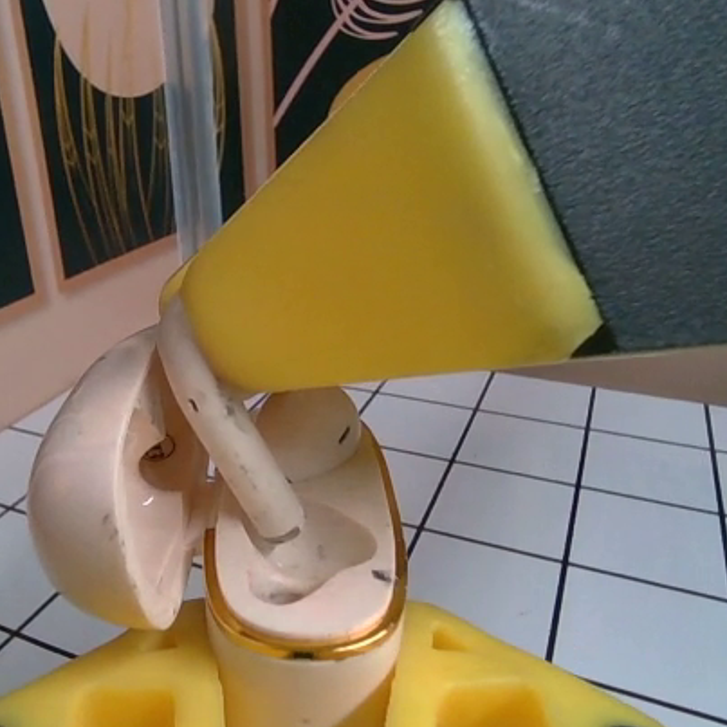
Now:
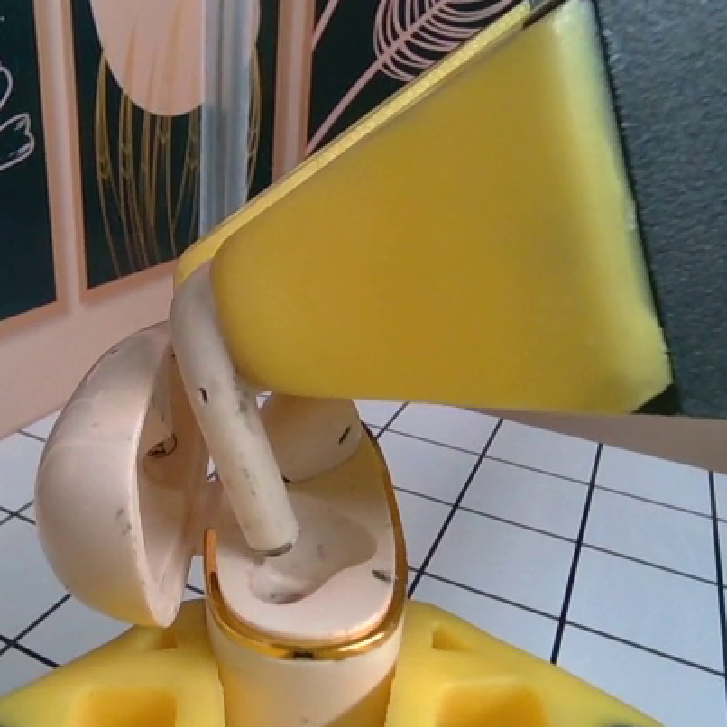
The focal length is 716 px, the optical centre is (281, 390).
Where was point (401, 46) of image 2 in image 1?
[359, 3]
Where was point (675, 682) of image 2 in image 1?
[681, 613]
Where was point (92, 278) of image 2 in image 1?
[69, 267]
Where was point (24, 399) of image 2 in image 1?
[11, 395]
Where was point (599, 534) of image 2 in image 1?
[598, 476]
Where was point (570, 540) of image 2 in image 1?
[569, 484]
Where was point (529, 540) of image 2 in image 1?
[527, 487]
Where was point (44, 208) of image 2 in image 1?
[12, 200]
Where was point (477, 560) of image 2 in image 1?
[476, 511]
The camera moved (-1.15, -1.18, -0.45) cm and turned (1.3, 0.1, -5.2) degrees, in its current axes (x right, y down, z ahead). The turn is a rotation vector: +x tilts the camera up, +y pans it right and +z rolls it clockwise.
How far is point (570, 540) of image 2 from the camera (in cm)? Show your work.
Same point in image 1: (569, 484)
Lens distortion: small
Corrected for the turn = (569, 484) rotated by (-1.3, -0.1, 5.2) degrees = (558, 526)
Shift in y = 526 − 540 = -14 px
Pixels from centre = 526 − 390 = 136 px
Depth = (focal length × move down − pixels from centre × move ahead) ÷ shift = (716 × (-1.18) − 136 × (-0.45)) ÷ (-14) = (-844.88 − (-61.2)) ÷ (-14) = -783.68 ÷ (-14) = 56.0 cm
